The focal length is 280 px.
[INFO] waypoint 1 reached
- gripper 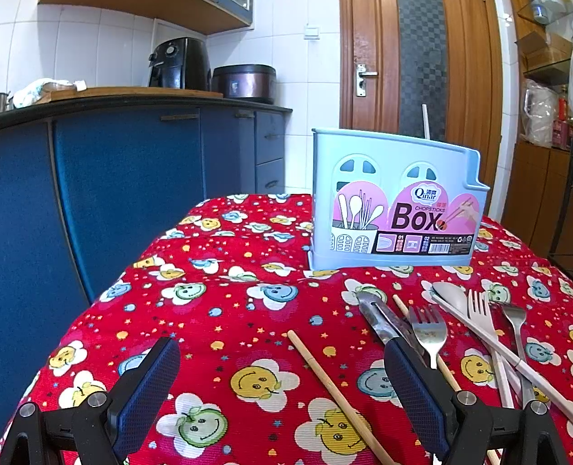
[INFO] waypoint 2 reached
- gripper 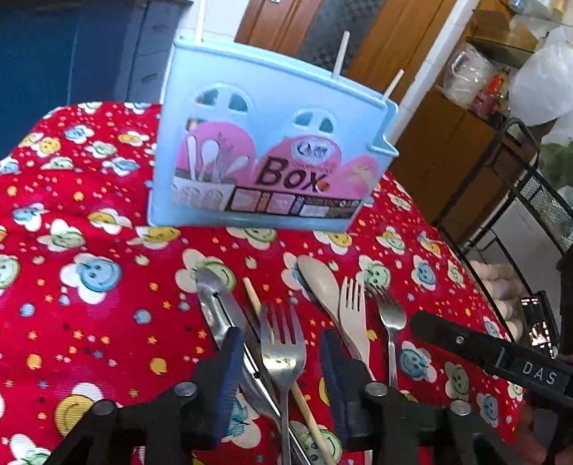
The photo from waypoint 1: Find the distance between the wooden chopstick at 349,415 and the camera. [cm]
11.9 centimetres.
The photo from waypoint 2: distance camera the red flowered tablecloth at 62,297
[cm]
11.9 centimetres.
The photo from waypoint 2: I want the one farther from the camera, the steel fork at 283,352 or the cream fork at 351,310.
The cream fork.
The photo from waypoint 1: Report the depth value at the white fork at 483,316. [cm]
18.3 centimetres.
